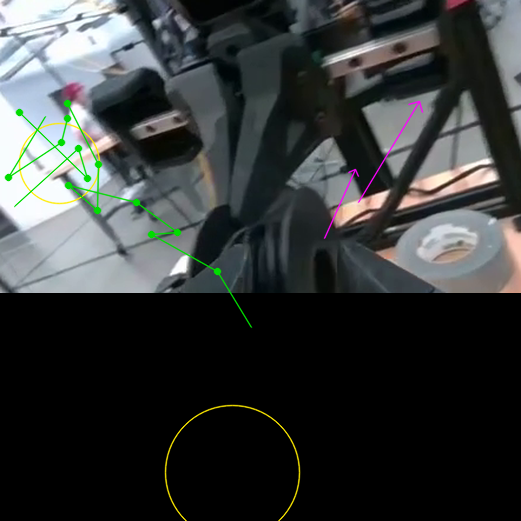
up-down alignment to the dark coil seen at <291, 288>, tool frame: Down by 0.9 centimetres.
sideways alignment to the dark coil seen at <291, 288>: Left by 0.2 centimetres.
